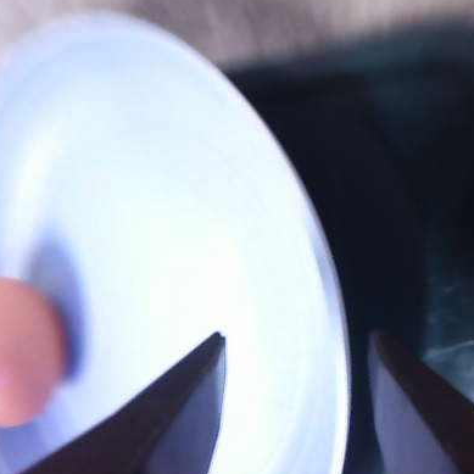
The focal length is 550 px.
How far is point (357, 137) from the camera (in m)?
0.152
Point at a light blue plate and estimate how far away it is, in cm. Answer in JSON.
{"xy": [122, 184], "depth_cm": 19.3}
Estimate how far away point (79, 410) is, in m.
0.224
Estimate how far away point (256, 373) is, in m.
0.170
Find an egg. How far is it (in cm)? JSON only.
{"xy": [0, 345], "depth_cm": 20.8}
